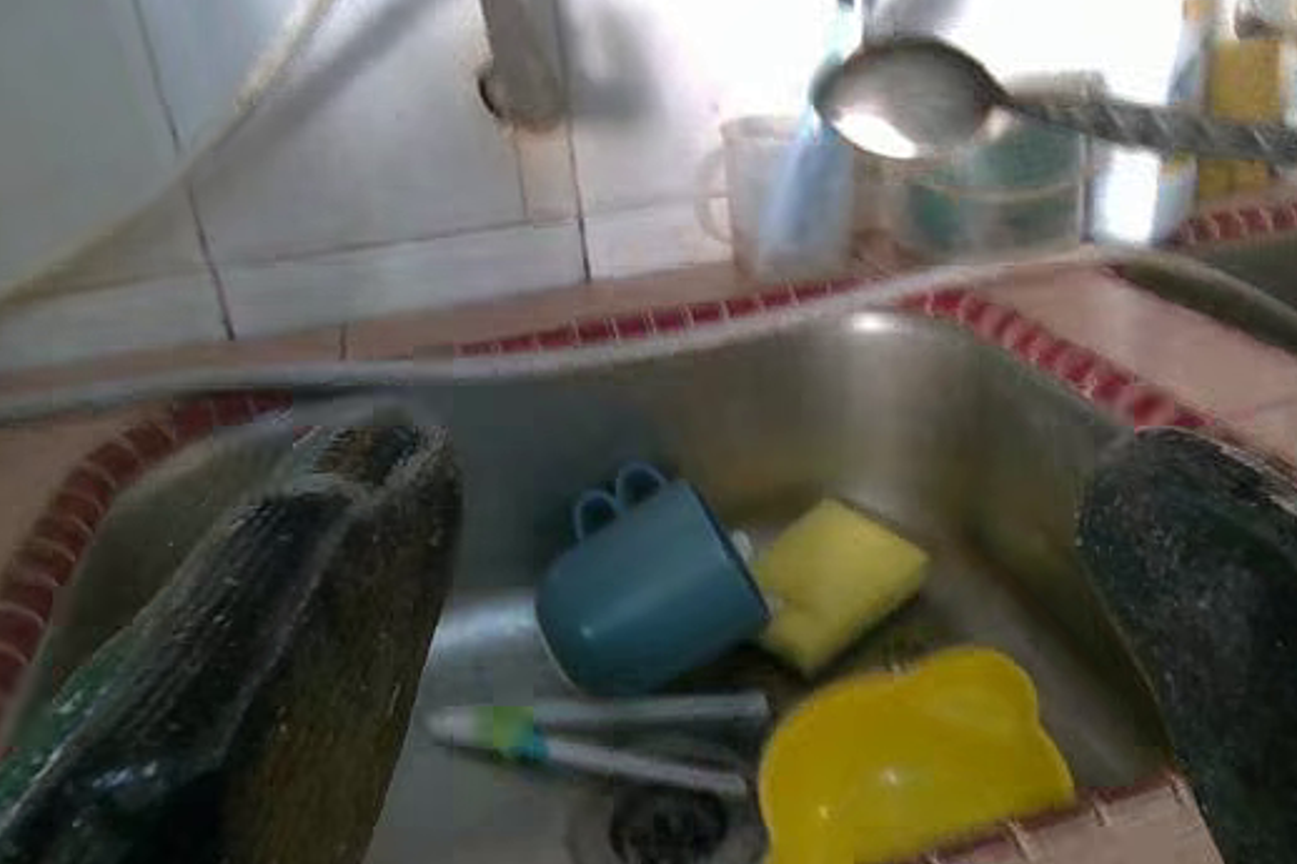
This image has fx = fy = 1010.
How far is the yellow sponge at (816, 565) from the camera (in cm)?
54.1
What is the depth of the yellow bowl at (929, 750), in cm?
37.8
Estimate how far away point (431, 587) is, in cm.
9.4
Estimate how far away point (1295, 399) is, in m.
0.387
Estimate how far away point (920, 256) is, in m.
0.525
